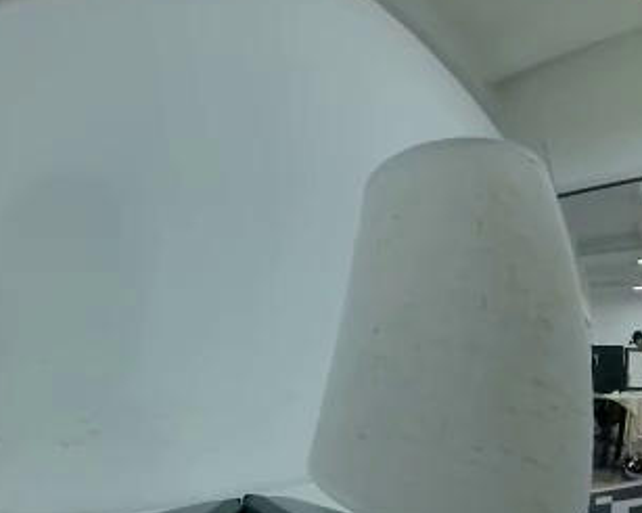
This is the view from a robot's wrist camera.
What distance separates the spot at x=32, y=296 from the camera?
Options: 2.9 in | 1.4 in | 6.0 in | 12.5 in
12.5 in
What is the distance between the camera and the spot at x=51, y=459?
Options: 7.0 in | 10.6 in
10.6 in
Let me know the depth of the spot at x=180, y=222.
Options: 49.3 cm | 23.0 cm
49.3 cm
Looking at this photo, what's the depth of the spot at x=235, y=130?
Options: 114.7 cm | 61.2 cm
61.2 cm
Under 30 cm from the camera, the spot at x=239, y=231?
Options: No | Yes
No
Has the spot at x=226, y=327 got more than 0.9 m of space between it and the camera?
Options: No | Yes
No
